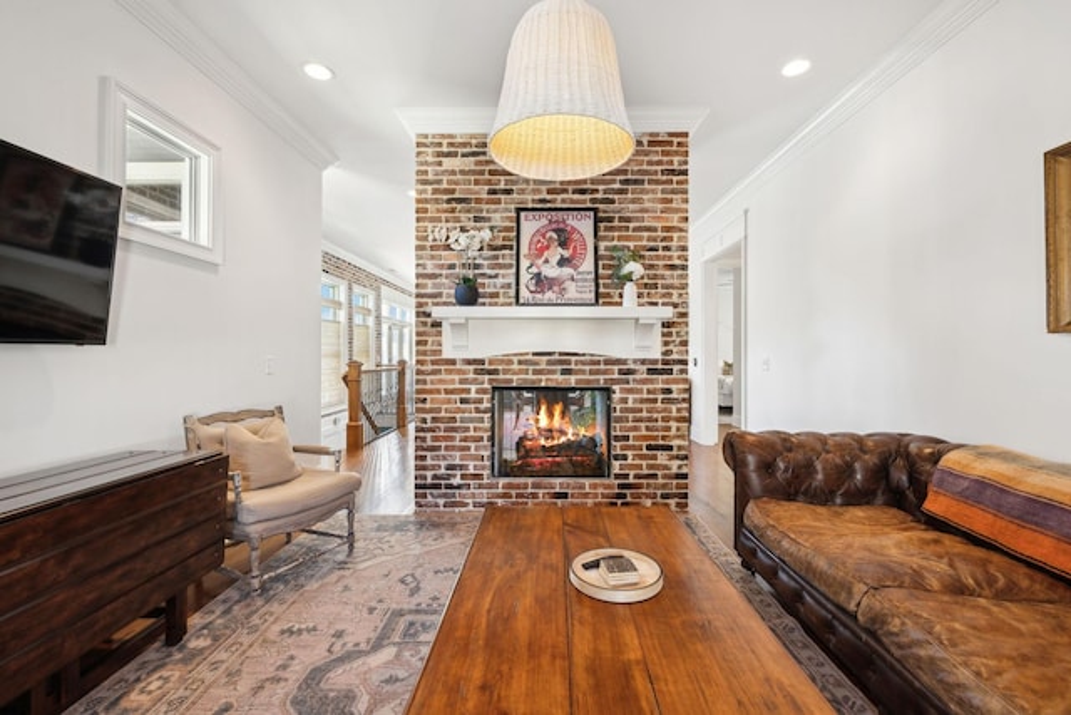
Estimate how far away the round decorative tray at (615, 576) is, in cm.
146.4
